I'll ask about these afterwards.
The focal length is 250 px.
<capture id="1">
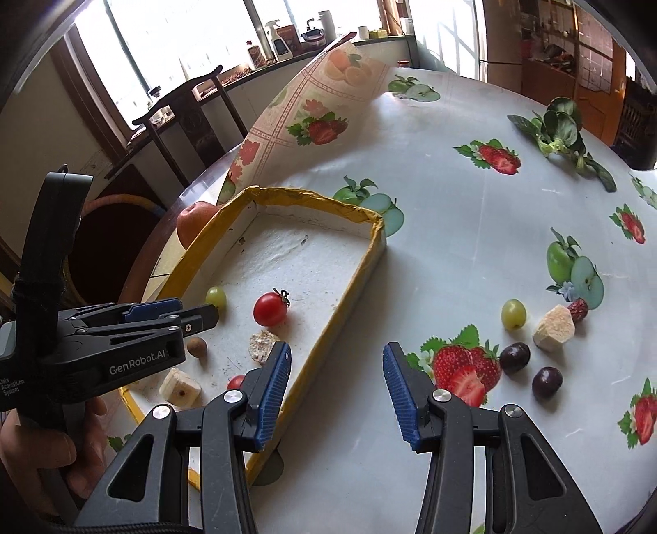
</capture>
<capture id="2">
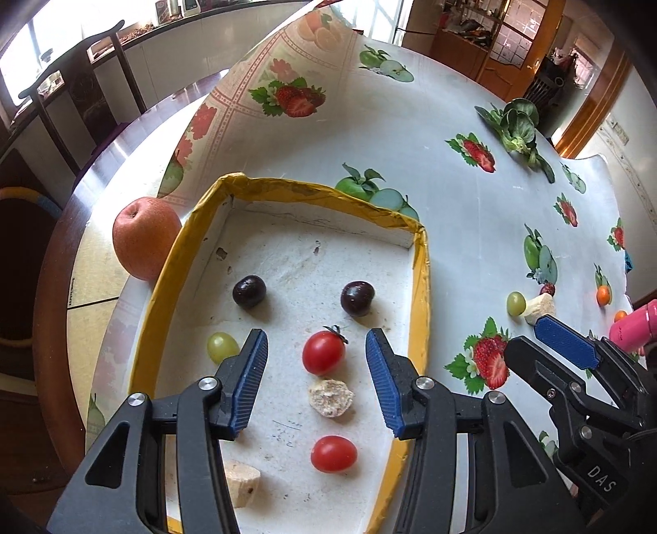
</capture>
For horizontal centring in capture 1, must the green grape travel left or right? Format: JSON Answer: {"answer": "left"}
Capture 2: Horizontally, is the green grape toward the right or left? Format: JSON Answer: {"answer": "left"}
